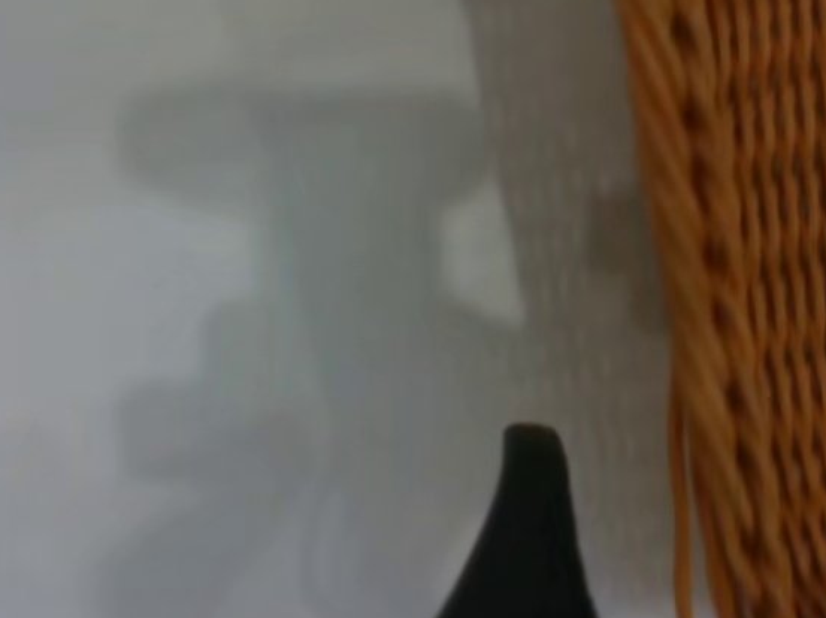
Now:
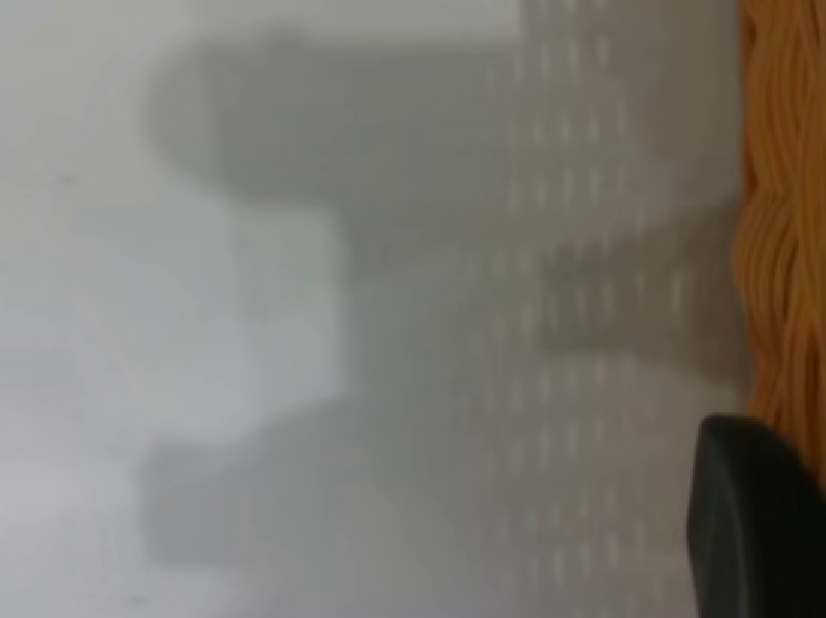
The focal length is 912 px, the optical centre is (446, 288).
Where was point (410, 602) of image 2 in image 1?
[398, 453]
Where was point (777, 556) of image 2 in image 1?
on the gripper
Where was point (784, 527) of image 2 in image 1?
on the gripper
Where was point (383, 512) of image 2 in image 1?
[384, 383]
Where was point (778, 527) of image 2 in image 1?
on the gripper
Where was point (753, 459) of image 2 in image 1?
on the gripper
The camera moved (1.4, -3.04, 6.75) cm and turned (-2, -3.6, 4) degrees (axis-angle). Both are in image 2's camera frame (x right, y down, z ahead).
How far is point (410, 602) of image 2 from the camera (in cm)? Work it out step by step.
Same point in image 1: (398, 453)
Lens distortion: small
With the camera's turn undone = (398, 453) rotated by (2, 3.6, -4) degrees = (466, 421)
Disparity in y = 421 - 602 = -181 px
Pixels from centre = 421 - 288 = 133 px
Depth = (focal length * move down - pixels from centre * move ahead) / disparity = (912 * (-3.04) - 133 * 6.75) / (-181) = (-2772.48 - 897.75) / (-181) = -3670.23 / (-181) = 20.3 cm
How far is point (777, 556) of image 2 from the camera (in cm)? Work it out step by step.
Same point in image 1: it moves with the camera, so can't triangulate
Depth by eye: about 9.6 cm
